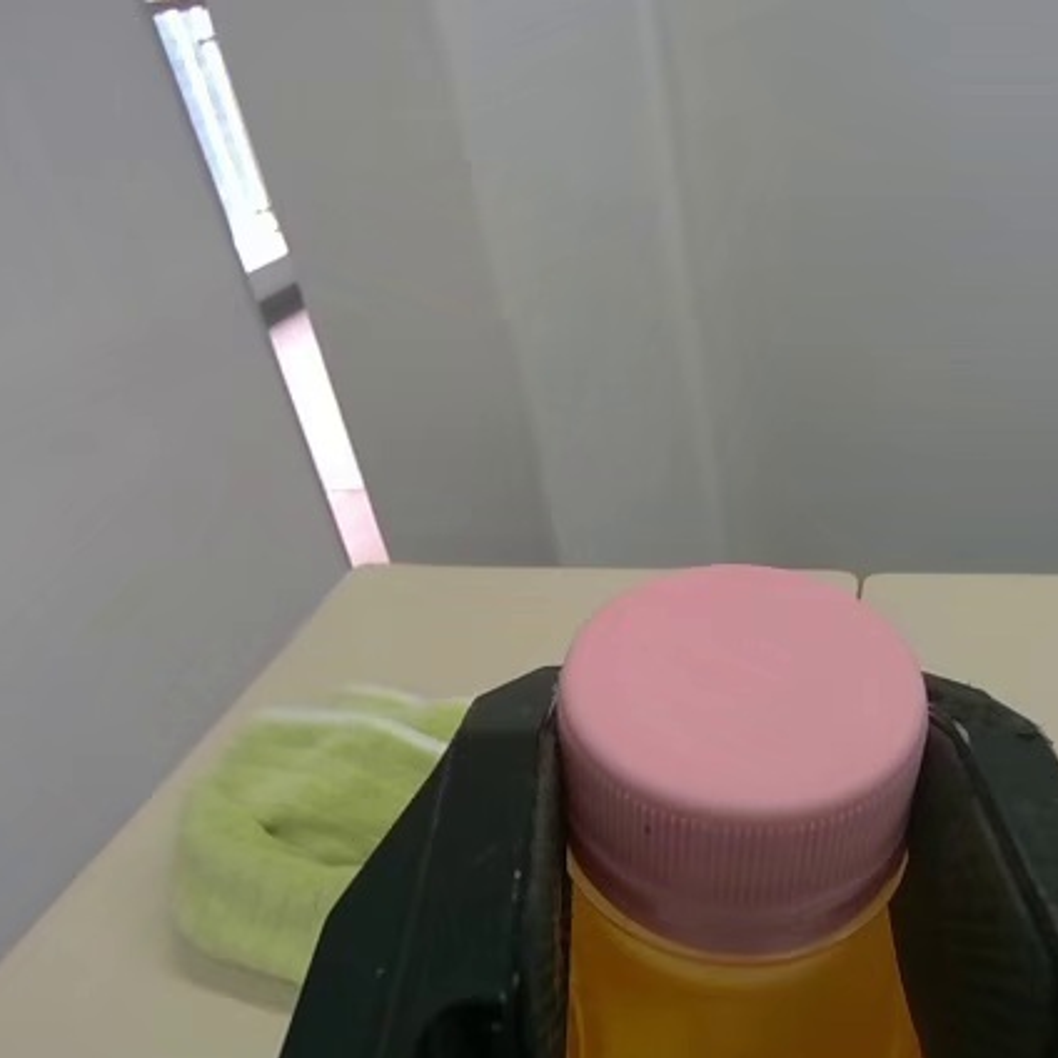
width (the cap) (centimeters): 2.8
